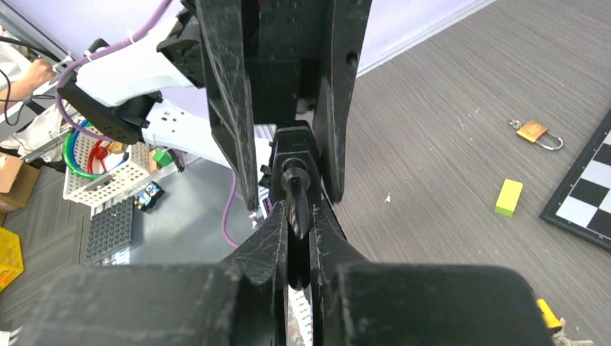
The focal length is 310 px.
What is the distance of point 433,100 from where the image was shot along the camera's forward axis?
63.8 centimetres

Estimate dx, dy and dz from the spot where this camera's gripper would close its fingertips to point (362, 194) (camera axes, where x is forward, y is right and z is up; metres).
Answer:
(0.440, 0.106, -0.022)

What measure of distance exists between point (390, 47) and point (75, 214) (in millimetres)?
2531

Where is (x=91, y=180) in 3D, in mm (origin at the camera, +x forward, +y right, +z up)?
(849, -594, -19)

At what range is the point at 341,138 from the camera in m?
0.173

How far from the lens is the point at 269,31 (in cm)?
17.6

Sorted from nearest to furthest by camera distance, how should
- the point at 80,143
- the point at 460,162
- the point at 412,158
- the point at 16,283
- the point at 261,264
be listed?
1. the point at 261,264
2. the point at 460,162
3. the point at 412,158
4. the point at 80,143
5. the point at 16,283

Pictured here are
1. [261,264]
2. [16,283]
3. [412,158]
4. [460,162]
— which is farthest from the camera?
[16,283]

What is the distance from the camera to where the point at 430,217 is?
0.523 m

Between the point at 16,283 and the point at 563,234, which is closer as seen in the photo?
the point at 563,234

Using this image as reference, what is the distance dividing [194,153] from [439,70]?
1.753ft

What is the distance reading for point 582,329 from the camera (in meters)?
0.388

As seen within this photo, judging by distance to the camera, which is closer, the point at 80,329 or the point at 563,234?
the point at 80,329

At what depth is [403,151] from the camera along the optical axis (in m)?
0.604

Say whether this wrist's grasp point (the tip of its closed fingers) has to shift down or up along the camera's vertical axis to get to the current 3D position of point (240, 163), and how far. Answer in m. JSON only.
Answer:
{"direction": "up", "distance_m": 0.022}

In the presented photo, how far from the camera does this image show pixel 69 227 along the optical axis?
7.321 feet

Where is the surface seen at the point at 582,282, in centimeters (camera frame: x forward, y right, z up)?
(41.0, 36.6, -14.5)

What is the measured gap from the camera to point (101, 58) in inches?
15.02

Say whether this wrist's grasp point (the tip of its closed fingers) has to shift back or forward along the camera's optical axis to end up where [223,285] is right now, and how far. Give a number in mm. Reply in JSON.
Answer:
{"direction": "back", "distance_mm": 109}

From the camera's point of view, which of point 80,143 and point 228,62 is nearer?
point 228,62

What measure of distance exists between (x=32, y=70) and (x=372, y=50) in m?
0.721

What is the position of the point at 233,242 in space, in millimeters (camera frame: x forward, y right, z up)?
(633, -152, -140)

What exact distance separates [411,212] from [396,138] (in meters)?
0.161

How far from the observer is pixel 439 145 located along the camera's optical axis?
22.96 inches

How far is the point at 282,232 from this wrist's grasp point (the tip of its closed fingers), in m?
0.045

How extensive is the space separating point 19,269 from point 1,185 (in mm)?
755

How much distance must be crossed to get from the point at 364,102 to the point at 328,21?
0.545 meters
